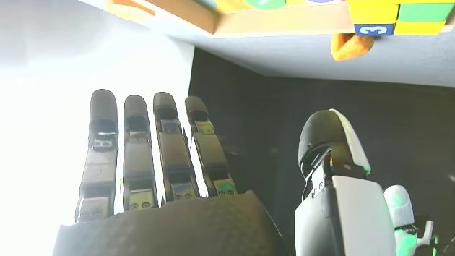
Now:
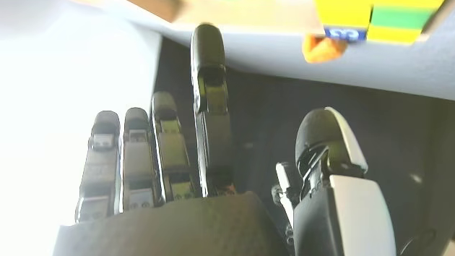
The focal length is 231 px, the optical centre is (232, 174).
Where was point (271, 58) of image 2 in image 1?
[298, 60]
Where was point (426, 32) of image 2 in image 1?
[449, 23]
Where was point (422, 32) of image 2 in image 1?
[446, 24]
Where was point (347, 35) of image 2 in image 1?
[376, 31]
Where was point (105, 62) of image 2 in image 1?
[148, 73]
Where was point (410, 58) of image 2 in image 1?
[438, 49]
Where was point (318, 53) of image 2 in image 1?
[346, 51]
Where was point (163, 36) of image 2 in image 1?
[196, 47]
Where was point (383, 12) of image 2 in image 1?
[409, 9]
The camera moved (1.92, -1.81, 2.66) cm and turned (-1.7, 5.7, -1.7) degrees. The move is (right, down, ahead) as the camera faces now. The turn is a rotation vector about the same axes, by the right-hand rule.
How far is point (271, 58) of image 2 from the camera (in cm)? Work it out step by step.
Match in image 1: (298, 60)
Lens distortion: small
Without the rotation = (298, 60) rotated by (1.7, -5.7, 1.7) degrees = (278, 56)
Shift in x = 278 - 271 = 7 px, too small to triangulate
Depth ≈ 46.2 cm
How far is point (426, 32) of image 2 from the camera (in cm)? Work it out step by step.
Match in image 1: (449, 23)
Lens distortion: too large to triangulate
Depth ≈ 14.9 cm
